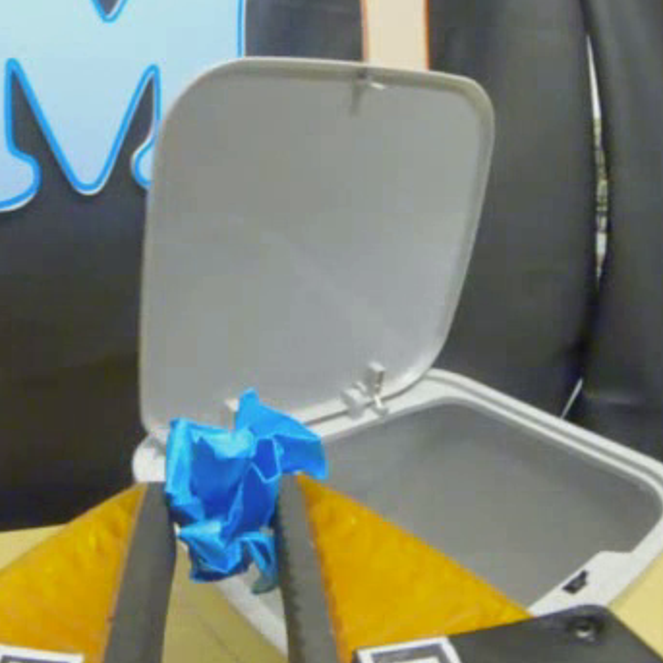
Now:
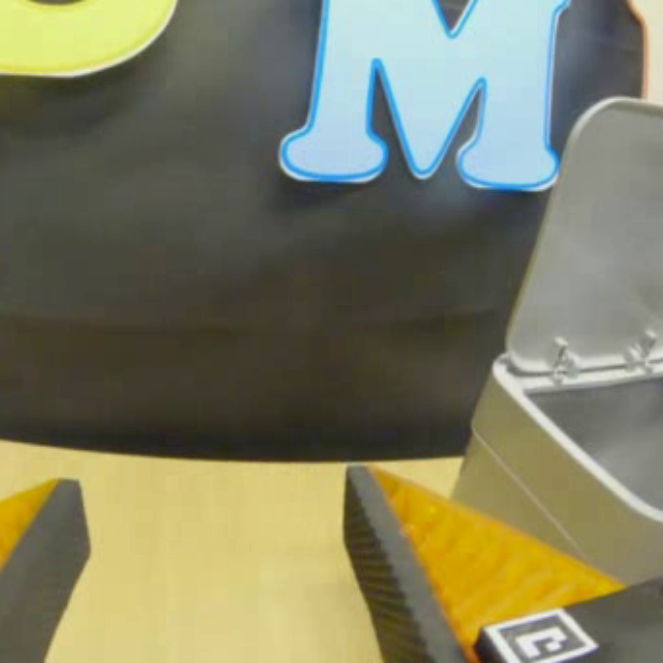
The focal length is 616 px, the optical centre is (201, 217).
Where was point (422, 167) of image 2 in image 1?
[87, 180]
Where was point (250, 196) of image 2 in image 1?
out of view
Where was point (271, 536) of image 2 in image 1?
hidden
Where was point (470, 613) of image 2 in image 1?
on the gripper
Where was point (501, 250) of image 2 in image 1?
hidden
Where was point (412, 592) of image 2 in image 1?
on the gripper
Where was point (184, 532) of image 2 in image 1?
out of view
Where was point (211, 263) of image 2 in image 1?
out of view
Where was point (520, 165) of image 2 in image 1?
hidden
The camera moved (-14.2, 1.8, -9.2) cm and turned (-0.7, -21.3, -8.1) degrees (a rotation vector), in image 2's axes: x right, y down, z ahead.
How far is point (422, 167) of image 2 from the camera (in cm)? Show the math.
Match in image 1: (87, 180)
Lens distortion: too large to triangulate
Depth by eye ≈ 69.1 cm
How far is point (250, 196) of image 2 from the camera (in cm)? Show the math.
Match in image 1: out of view, so can't triangulate
Depth by eye ≈ 67.7 cm
